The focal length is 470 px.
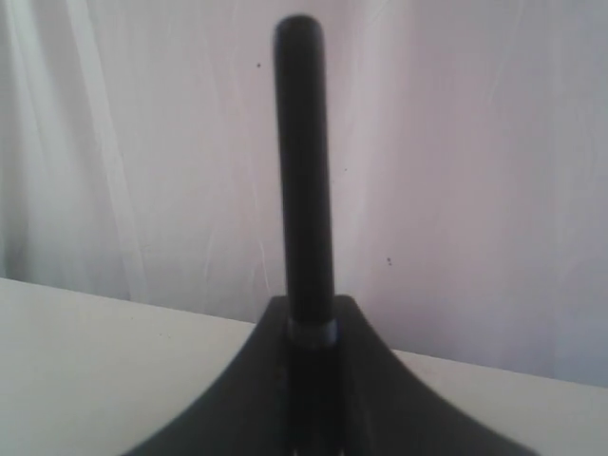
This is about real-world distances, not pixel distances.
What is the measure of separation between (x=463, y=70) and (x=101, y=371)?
2.076ft

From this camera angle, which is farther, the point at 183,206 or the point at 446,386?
the point at 183,206

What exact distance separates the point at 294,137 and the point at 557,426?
519 mm

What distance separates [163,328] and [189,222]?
219mm

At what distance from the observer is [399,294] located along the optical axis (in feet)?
2.35

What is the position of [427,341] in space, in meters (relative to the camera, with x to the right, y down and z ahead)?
(0.187, 0.201, 0.710)

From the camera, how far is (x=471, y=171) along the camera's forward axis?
629mm

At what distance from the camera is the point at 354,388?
0.274 ft

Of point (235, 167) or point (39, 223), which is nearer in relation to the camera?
point (235, 167)

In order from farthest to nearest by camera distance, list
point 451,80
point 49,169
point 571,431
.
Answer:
point 49,169
point 451,80
point 571,431

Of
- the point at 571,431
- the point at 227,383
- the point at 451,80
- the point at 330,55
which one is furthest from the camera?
the point at 330,55

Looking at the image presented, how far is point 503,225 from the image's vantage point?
0.62m

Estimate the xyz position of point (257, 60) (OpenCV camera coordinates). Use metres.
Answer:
(-0.072, -0.236, 0.749)

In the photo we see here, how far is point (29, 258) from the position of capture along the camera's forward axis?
48.41 inches

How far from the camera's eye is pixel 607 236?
1.864 ft

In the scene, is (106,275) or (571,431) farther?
(106,275)

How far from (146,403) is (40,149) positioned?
0.77 meters

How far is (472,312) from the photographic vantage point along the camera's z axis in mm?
667

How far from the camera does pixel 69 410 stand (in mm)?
569

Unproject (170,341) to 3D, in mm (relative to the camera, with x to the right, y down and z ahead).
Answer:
(-203, 204, 721)

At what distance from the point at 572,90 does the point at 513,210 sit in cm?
15.8

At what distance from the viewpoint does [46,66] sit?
101.4 centimetres

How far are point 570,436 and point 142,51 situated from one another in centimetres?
85.6
